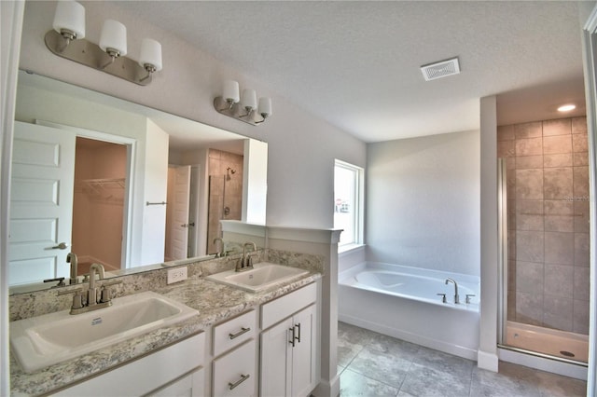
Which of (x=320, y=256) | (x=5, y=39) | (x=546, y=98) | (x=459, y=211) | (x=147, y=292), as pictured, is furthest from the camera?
(x=459, y=211)

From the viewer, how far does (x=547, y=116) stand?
285 centimetres

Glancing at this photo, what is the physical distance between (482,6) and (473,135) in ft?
8.18

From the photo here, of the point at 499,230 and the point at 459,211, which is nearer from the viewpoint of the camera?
the point at 499,230

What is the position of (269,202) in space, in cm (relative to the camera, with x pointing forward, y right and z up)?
(233, -26, -4)

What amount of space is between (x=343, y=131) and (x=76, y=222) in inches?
120

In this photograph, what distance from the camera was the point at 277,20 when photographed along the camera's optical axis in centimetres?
147

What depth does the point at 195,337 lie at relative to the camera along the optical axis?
1.08 m

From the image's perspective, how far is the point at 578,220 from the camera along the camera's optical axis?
2.77 metres

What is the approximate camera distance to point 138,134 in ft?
4.89

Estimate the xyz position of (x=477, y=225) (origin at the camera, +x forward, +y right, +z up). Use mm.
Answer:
(3354, 2280, -339)

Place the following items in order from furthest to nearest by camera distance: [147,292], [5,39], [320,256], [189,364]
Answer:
[320,256]
[147,292]
[189,364]
[5,39]

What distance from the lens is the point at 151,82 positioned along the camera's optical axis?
150cm

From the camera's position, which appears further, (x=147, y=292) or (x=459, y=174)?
(x=459, y=174)

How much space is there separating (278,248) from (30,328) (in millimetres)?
1489

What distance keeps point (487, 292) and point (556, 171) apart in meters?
1.69

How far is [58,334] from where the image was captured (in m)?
1.02

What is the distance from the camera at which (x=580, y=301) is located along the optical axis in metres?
2.73

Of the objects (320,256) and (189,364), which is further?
(320,256)

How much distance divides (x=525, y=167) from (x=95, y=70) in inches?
159

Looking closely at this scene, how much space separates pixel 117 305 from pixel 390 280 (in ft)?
11.1

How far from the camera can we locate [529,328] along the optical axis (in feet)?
9.50

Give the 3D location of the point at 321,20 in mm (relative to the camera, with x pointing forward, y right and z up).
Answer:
(1448, 126, 985)
